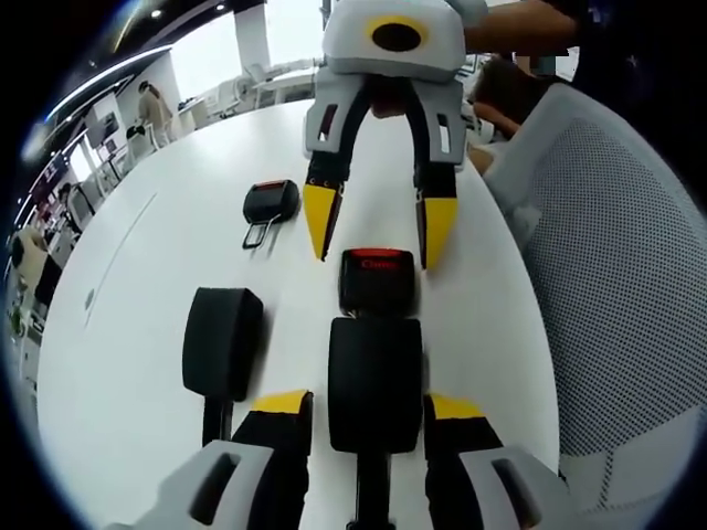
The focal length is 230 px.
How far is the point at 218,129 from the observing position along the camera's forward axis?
1.493ft

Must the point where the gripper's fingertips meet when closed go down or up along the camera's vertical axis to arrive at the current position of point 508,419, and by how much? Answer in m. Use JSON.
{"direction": "down", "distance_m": 0.034}

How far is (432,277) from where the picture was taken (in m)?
0.18

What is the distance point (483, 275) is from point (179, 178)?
501 millimetres

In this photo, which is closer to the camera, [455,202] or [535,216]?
[455,202]

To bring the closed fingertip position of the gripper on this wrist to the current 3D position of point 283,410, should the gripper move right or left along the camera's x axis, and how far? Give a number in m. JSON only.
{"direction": "left", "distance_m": 0.038}

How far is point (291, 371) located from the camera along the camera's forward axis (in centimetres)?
14.0

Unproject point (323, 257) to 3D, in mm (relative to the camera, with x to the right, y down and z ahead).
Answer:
(-29, -17, 160)

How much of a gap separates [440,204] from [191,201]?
32.2 centimetres

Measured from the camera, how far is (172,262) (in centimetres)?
19.3

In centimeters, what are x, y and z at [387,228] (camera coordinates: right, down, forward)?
(2.0, -4.8, 20.5)

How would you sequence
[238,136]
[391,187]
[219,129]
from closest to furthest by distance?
[391,187]
[238,136]
[219,129]

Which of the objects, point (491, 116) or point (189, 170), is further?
point (491, 116)

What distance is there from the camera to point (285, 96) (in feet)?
4.60

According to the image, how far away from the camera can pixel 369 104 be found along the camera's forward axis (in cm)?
13.5

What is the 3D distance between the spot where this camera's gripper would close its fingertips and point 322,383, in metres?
0.04

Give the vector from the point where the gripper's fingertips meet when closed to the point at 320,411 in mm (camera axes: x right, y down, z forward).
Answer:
(-30, 21, 11)

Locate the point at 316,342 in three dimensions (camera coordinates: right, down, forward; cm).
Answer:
(-3.2, 4.0, 15.1)

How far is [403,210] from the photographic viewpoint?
0.715 ft

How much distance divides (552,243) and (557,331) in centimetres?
8.9

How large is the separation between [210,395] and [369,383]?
10.4cm

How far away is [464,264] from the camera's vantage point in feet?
0.60

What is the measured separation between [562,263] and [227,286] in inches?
12.25

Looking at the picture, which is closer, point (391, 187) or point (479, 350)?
point (479, 350)

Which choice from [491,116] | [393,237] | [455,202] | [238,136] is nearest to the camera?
[455,202]

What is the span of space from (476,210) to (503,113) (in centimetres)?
85.2

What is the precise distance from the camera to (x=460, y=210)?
0.721 ft
